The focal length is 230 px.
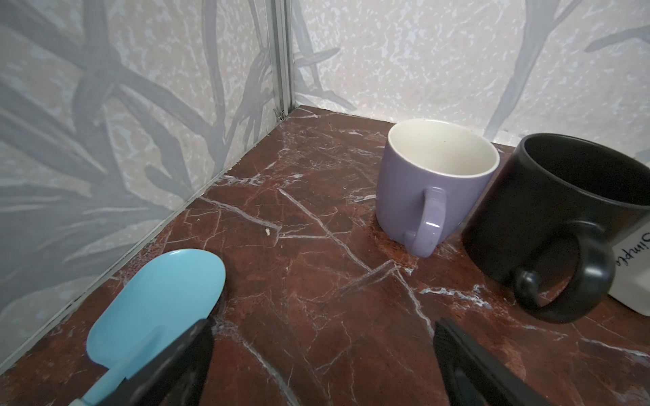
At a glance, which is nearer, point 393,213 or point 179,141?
point 393,213

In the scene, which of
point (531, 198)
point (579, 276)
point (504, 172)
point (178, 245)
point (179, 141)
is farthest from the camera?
point (179, 141)

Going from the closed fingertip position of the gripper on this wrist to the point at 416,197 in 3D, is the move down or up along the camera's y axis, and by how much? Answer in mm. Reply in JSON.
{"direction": "up", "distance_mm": 54}

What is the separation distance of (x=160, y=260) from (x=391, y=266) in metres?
0.19

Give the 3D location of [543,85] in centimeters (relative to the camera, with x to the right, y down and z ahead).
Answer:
(33.1, -16.5, 34.2)

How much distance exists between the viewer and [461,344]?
0.251ft

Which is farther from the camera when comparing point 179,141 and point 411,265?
point 179,141

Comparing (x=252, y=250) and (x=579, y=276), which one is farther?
(x=252, y=250)

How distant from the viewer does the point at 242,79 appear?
37.1 centimetres

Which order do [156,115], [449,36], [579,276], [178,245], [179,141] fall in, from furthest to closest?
[449,36] → [179,141] → [156,115] → [178,245] → [579,276]

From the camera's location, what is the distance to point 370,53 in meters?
0.40

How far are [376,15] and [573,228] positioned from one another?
374 mm

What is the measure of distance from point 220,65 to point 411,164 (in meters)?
0.31

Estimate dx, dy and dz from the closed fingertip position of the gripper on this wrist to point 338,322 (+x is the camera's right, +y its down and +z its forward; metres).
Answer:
(0.012, 0.034, 0.078)

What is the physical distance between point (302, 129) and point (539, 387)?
1.209 feet

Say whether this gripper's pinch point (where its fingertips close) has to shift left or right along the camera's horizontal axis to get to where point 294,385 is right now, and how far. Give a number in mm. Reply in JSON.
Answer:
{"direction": "left", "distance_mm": 18}

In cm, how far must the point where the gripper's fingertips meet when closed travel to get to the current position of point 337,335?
8.3

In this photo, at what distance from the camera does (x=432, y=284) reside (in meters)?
0.20

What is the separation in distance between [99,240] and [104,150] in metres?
0.09

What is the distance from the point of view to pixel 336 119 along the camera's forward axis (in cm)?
41.0

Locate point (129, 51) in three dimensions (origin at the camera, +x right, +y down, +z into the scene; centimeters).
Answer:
(-18.9, -13.7, 22.1)

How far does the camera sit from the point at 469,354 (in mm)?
72

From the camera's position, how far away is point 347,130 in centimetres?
38.5

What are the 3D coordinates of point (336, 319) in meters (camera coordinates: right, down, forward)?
(0.010, 0.083, 0.174)

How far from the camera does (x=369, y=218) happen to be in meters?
0.25

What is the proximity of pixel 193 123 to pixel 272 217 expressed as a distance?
0.585 feet

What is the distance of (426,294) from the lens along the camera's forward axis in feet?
0.62
